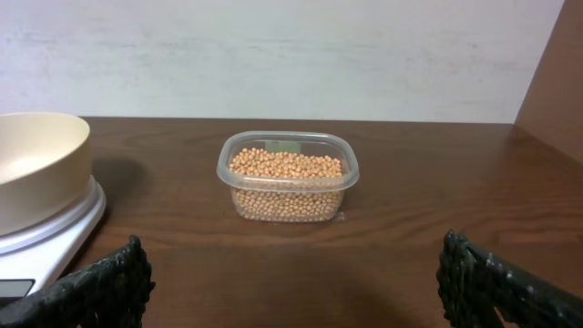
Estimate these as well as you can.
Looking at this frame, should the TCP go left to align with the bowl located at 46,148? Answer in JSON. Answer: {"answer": true}
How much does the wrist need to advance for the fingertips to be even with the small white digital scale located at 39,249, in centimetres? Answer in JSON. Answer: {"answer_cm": 14.3}
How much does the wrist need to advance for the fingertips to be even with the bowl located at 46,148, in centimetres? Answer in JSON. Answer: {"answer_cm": 24.8}
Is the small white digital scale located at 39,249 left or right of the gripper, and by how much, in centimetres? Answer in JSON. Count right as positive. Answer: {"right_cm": -23.5}
